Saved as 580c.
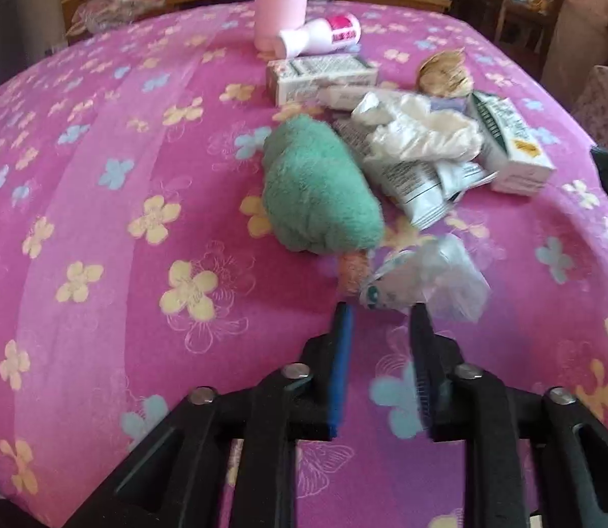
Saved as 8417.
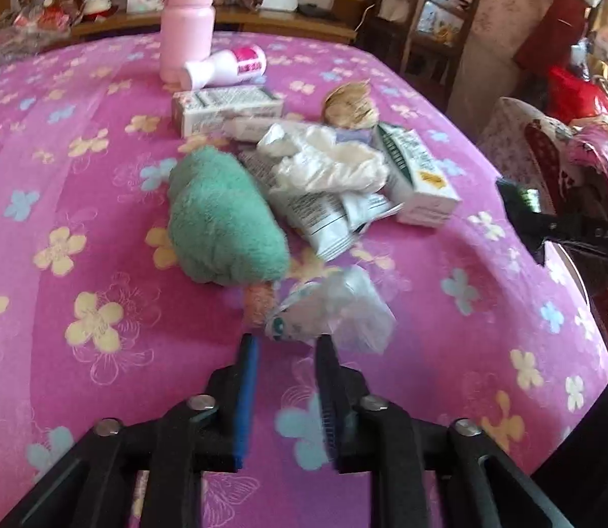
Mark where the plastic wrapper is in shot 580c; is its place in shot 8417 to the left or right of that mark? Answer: left
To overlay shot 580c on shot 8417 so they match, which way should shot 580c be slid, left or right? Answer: left
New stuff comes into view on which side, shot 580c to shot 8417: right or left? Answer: right
